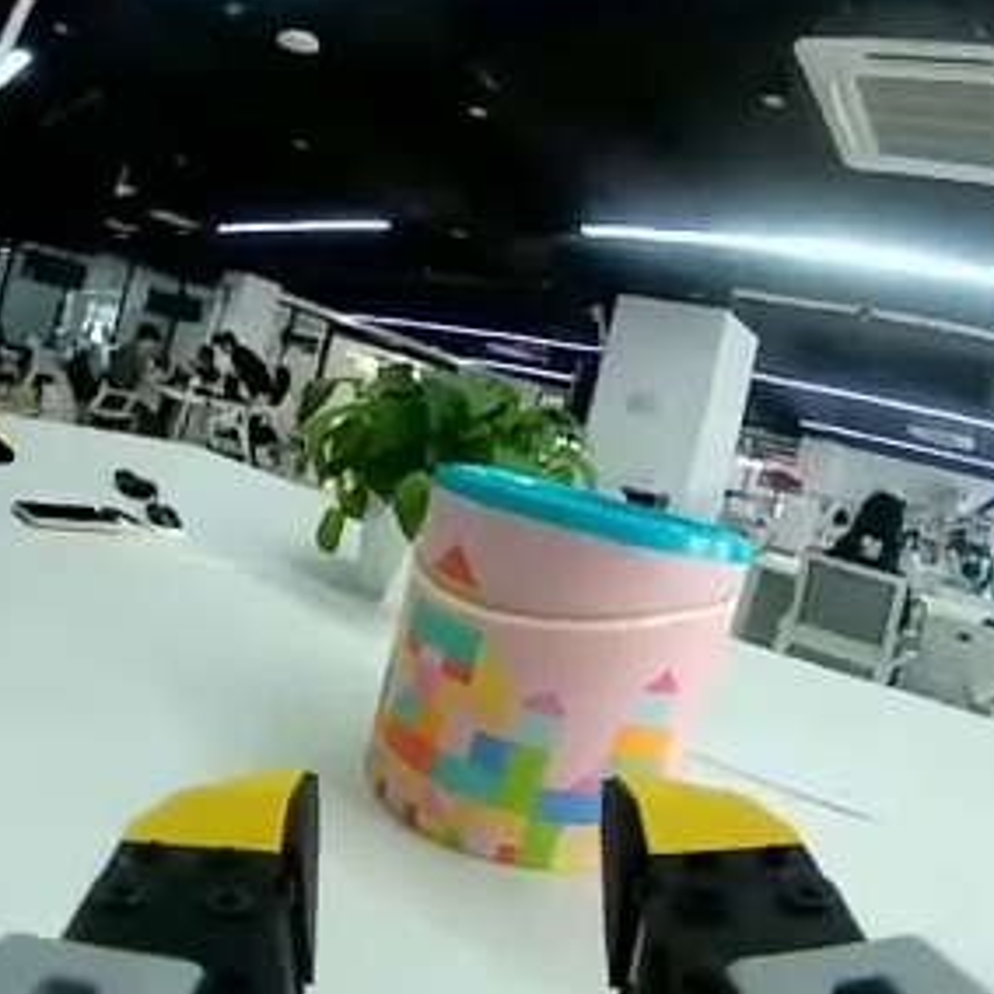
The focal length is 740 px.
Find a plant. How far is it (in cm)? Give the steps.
Position in the image: (379, 442)
Edges: (311, 473), (566, 409)
Size in pixels = √((566 − 311)² + (473 − 409)²) = 263 px
Physical size ≈ 31.7 cm
Depth = focal length × physical size ÷ size in pixels = 740 × 31.7 ÷ 263 = 89.2 cm
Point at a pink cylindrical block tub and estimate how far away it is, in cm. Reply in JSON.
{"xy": [565, 624], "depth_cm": 35.0}
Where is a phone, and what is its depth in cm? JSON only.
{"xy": [75, 519], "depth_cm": 82.3}
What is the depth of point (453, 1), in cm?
267.8
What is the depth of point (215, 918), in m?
0.07
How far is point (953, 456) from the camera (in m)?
4.71
